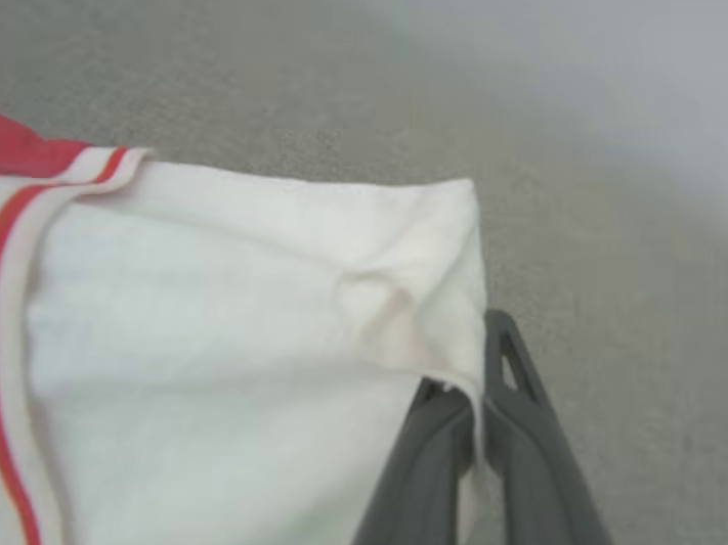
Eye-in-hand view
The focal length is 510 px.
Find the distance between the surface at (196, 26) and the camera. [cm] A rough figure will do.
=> 28 centimetres
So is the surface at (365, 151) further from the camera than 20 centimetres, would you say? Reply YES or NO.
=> YES
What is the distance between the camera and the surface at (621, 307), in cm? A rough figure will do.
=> 25 centimetres
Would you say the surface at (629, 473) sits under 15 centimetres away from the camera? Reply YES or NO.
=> NO
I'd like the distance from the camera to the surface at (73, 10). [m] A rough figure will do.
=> 0.27 metres
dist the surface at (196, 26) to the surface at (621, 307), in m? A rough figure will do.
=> 0.27 metres
